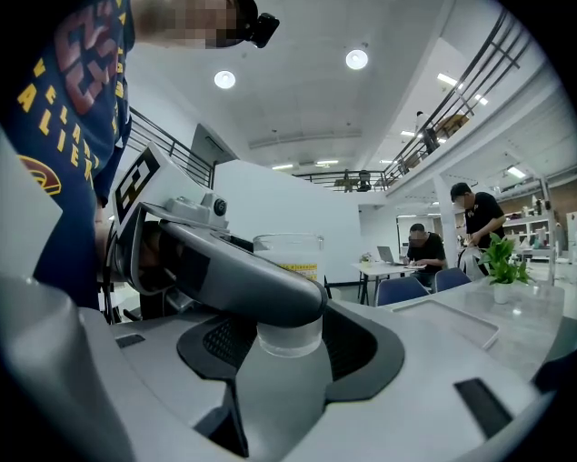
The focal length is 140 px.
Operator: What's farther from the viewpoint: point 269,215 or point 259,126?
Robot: point 259,126
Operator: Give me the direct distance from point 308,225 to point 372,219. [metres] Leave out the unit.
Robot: 4.04
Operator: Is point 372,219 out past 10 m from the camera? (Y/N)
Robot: N.
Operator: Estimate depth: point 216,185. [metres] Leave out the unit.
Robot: 3.75
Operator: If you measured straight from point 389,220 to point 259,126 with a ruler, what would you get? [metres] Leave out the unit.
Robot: 7.30
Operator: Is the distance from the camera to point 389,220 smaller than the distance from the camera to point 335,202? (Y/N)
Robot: N.
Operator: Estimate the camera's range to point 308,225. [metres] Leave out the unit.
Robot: 3.28
